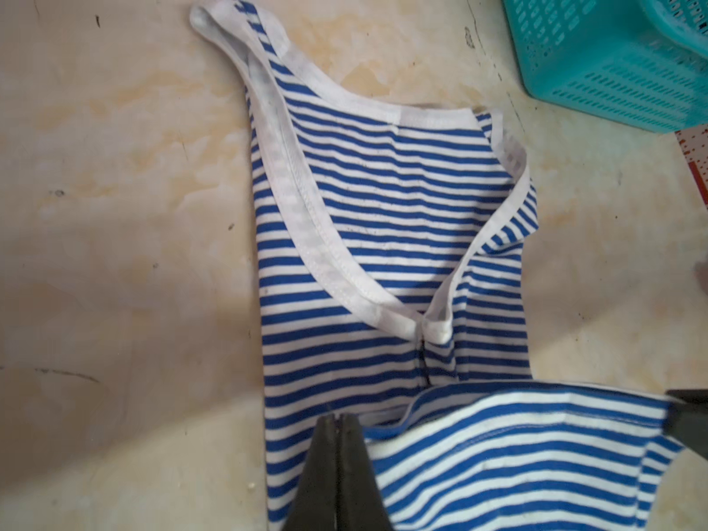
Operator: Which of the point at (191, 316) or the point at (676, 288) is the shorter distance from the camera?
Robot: point at (191, 316)
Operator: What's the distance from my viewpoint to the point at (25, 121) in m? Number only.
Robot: 0.126
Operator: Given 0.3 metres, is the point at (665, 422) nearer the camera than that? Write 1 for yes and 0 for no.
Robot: 1
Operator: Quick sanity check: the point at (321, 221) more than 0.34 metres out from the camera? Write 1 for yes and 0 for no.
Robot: 0
